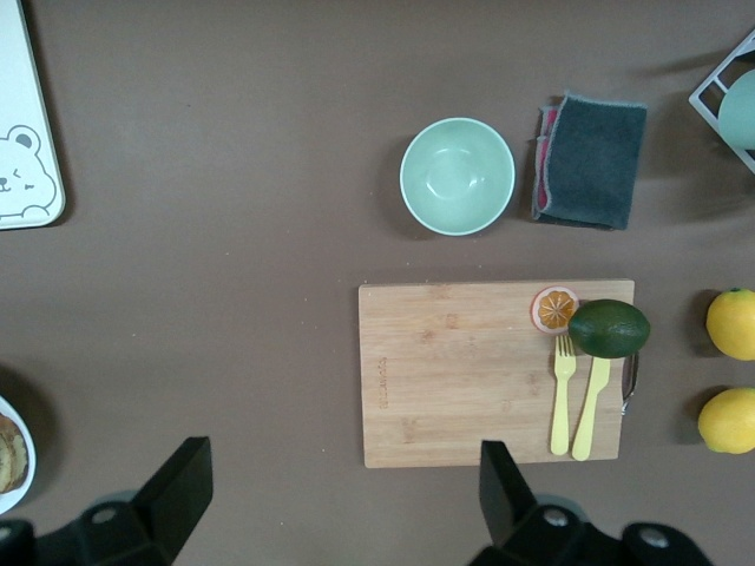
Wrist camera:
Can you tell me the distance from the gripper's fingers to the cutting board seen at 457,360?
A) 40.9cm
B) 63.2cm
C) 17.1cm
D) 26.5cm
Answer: A)
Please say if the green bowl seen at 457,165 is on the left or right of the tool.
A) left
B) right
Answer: B)
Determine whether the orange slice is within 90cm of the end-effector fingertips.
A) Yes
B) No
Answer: A)
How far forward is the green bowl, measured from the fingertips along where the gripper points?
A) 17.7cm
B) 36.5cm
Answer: B)
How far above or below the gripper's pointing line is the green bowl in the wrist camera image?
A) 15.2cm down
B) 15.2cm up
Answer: B)
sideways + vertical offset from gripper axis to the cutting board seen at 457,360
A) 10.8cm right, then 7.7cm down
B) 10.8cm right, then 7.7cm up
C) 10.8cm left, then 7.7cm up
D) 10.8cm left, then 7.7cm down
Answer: A)
